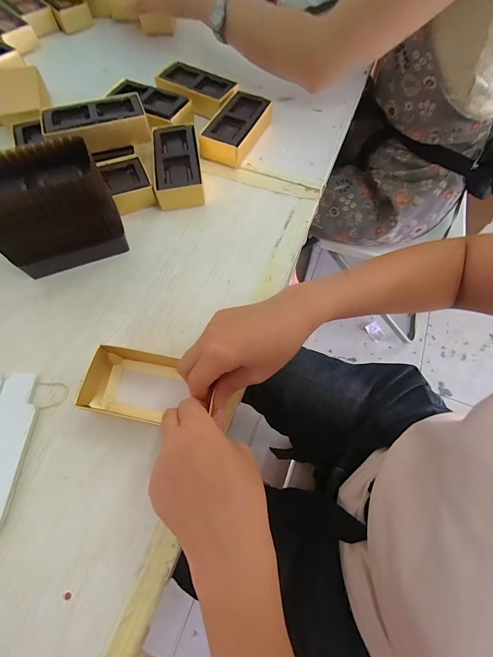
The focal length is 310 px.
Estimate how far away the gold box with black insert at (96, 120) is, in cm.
37.3
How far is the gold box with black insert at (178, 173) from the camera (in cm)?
38.8
